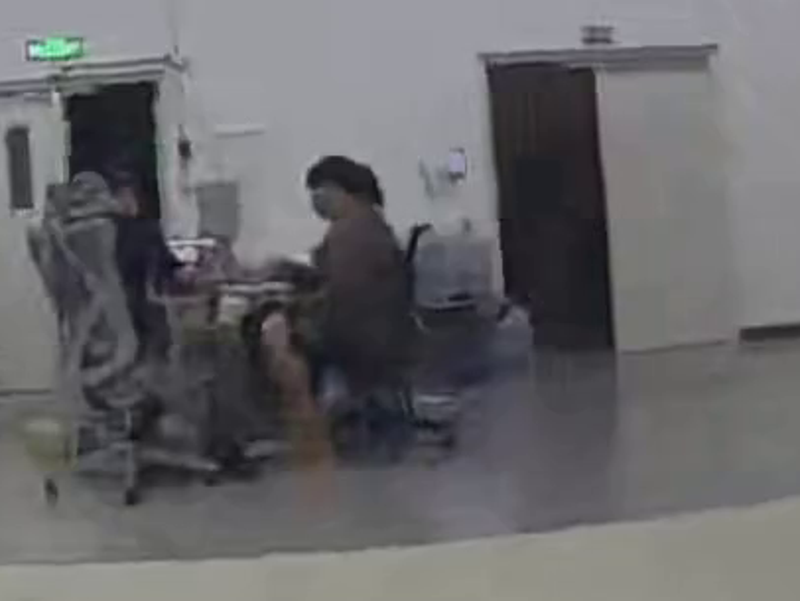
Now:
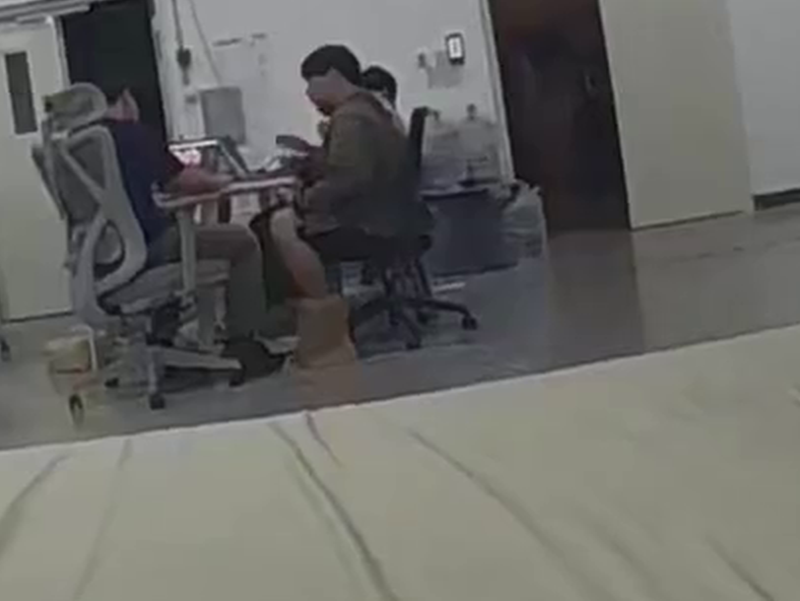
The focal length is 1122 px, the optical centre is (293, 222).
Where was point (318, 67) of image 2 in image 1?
[321, 178]
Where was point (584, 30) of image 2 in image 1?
[583, 153]
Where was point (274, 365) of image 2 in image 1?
[253, 469]
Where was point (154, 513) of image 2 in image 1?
out of view
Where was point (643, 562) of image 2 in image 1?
out of view
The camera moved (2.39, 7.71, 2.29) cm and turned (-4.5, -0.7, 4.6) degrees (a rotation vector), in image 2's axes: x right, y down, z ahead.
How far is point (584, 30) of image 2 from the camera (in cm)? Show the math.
Match in image 1: (583, 153)
Lens distortion: too large to triangulate
Depth by eye ≈ 734.7 cm
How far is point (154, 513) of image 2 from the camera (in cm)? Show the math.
Match in image 1: out of view, so can't triangulate
Depth by eye ≈ 105.1 cm
